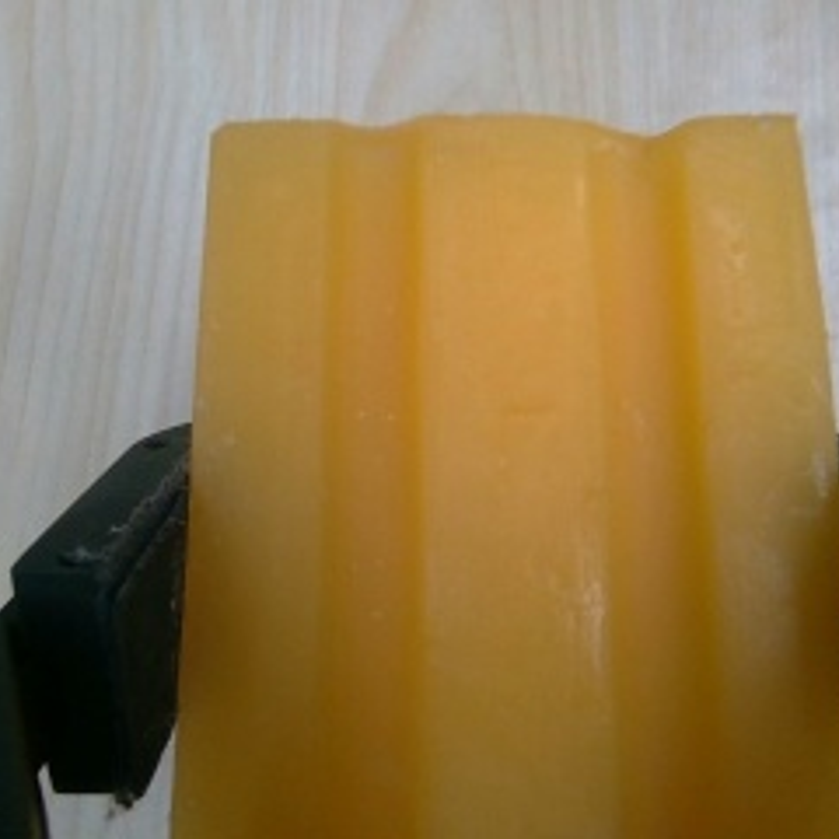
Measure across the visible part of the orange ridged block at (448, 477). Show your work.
Actual size: about 6.2 cm
Opposite edges: (194, 477), (837, 477)
Apparent size = 837 - 194 = 643 px
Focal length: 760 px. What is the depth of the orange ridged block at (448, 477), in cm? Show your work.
Depth = focal length * actual size / apparent size = 760 * 6.2 / 643 = 7.3 cm
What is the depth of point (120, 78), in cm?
18.8
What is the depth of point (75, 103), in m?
0.188
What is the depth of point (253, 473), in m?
0.074
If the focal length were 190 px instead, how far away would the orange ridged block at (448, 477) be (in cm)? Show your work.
Depth = focal length * actual size / apparent size = 190 * 6.2 / 643 = 1.8 cm
